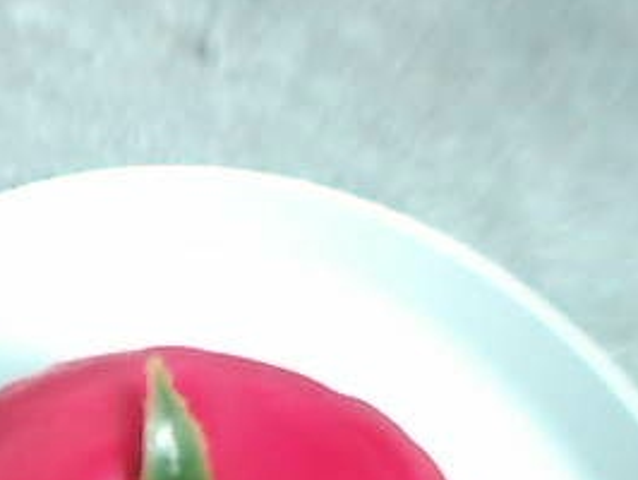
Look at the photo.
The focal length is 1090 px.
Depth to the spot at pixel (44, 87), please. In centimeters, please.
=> 24.2 centimeters
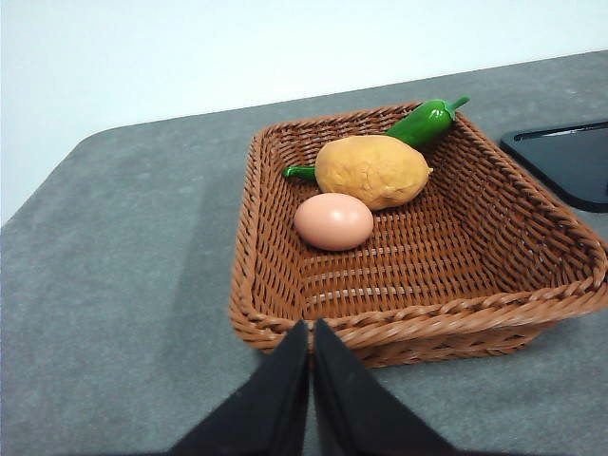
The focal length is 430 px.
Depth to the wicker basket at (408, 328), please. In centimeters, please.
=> 19.4 centimeters
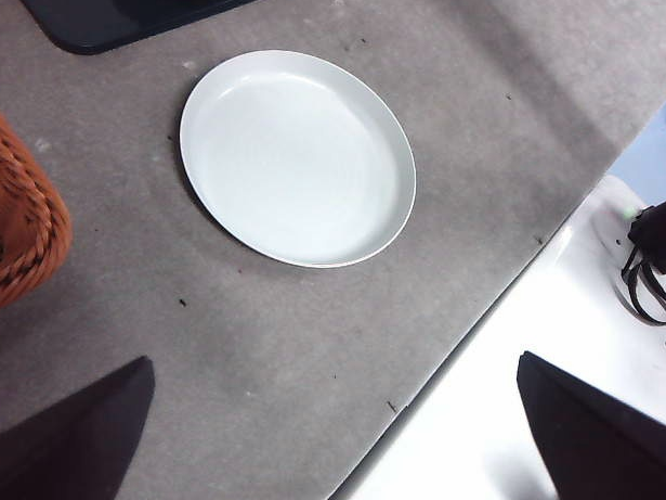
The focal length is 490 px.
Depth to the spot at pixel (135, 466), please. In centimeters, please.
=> 27.7 centimeters
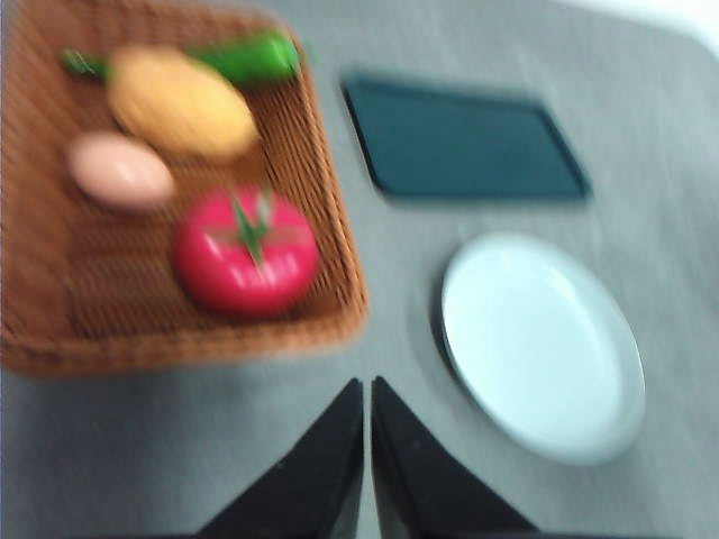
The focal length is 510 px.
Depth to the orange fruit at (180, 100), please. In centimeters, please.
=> 32.8 centimeters
